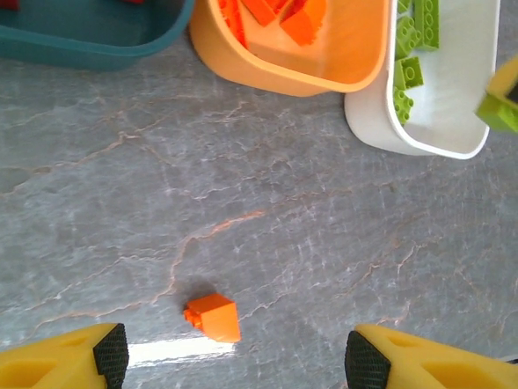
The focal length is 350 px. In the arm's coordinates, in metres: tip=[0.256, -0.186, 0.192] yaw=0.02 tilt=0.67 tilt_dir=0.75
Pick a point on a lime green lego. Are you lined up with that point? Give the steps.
Lime green lego: at (431, 43)
Going straight down, the gripper lands at: (112, 256)
Gap right in the image ≈ 0.358 m
Gap up in the image ≈ 0.222 m
Image right, in the arm's axes = (cos(yaw), sin(yaw)) = (cos(0.02), sin(0.02)) = (1.000, 0.020)
Image up, in the arm's axes = (-sin(yaw), cos(yaw)) = (-0.020, 1.000)
Move = gap right × image right + gap up × image up = 0.358 × (1.000, 0.020) + 0.222 × (-0.020, 1.000) = (0.354, 0.229) m
Target = tip + move = (0.256, -0.186) + (0.354, 0.229) = (0.610, 0.043) m
Distance to move = √(0.354² + 0.229²) = 0.422 m
Lined up (within 0.02 m)? 0.422 ≥ 0.02, so no
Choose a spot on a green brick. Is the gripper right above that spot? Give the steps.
Green brick: at (407, 77)
Going straight down, the gripper lands at: (112, 256)
Gap right in the image ≈ 0.295 m
Gap up in the image ≈ 0.168 m
Image right, in the arm's axes = (cos(yaw), sin(yaw)) = (cos(0.02), sin(0.02)) = (1.000, 0.020)
Image up, in the arm's axes = (-sin(yaw), cos(yaw)) = (-0.020, 1.000)
Move = gap right × image right + gap up × image up = 0.295 × (1.000, 0.020) + 0.168 × (-0.020, 1.000) = (0.292, 0.174) m
Target = tip + move = (0.256, -0.186) + (0.292, 0.174) = (0.548, -0.012) m
Distance to move = √(0.292² + 0.174²) = 0.340 m
Lined up (within 0.02 m)? 0.340 ≥ 0.02, so no
